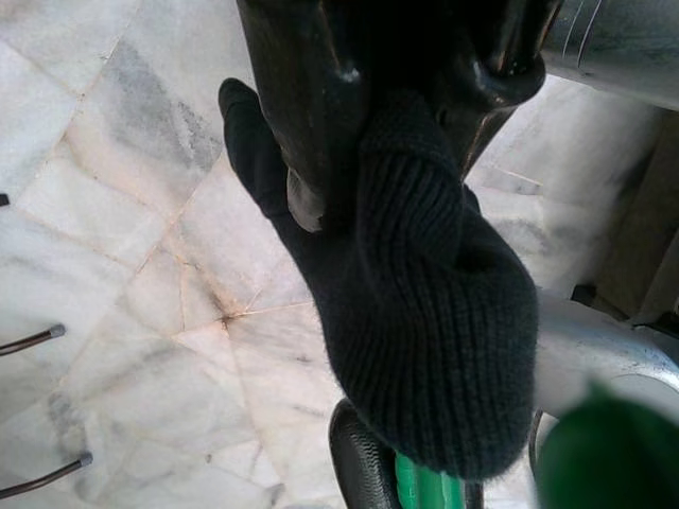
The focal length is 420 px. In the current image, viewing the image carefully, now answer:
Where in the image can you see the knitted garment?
(435, 318)

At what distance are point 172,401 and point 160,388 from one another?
0.048m

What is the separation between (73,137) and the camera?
0.745 metres

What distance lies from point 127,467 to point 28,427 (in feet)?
0.848

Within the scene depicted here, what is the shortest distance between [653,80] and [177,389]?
3.442 ft

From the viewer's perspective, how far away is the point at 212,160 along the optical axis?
80.5cm

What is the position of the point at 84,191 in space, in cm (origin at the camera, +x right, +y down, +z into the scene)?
(-48.0, -13.4, 78.8)

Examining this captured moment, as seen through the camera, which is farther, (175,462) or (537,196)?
(175,462)

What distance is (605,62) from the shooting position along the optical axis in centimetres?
27.3

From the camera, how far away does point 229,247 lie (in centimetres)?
89.3

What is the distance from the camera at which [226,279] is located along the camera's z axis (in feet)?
3.031

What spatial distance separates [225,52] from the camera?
0.723 meters

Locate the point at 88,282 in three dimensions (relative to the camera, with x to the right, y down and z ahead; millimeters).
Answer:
(-520, 41, 869)

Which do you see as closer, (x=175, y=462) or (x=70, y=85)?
(x=70, y=85)

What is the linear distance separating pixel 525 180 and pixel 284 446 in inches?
35.88

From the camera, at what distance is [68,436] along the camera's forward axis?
103.1 centimetres

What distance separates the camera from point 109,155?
0.767 meters

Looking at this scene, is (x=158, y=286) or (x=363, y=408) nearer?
(x=363, y=408)
